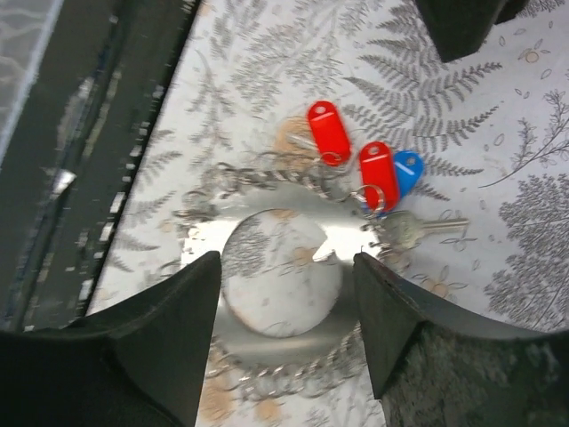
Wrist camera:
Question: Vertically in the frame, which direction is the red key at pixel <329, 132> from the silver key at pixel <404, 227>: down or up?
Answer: Up

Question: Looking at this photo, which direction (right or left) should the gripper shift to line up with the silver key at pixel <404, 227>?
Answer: Right

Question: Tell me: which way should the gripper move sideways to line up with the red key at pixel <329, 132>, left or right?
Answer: Right

